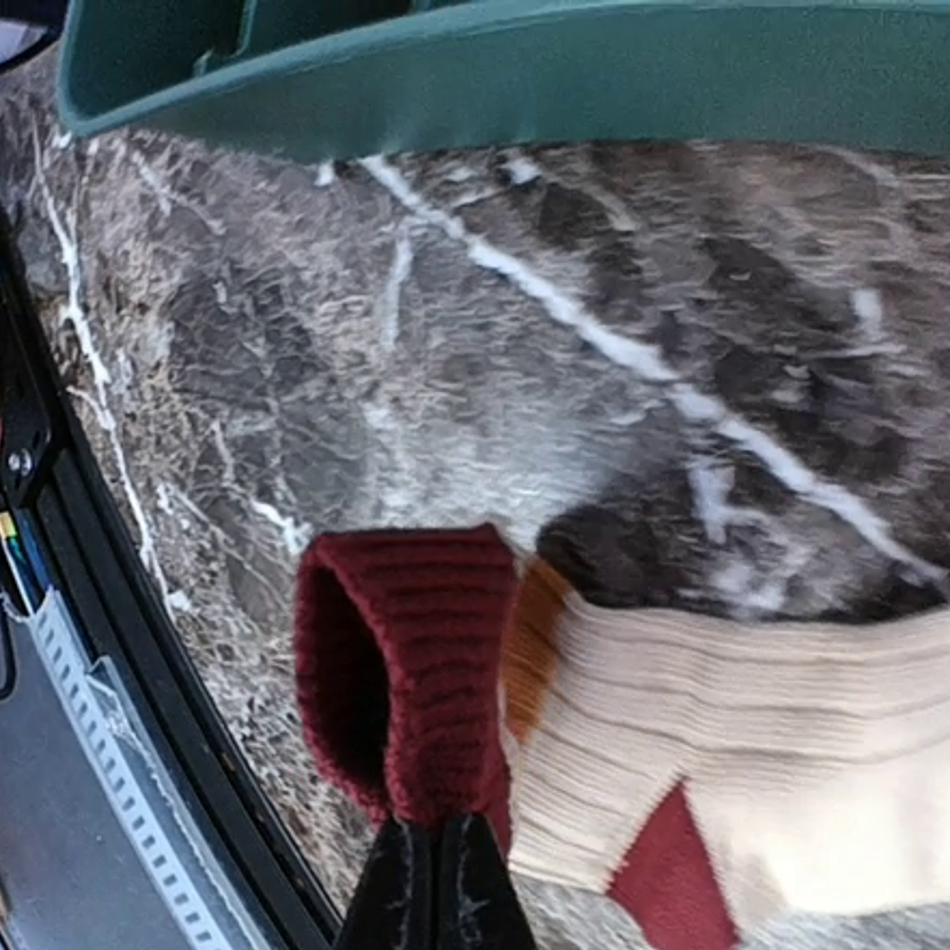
If the green compartment tray at x=563, y=54 were picked up and set down at the sock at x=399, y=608, it would have traveled across the image to the left.
Vertical direction in the photo, the green compartment tray at x=563, y=54 to the sock: down.
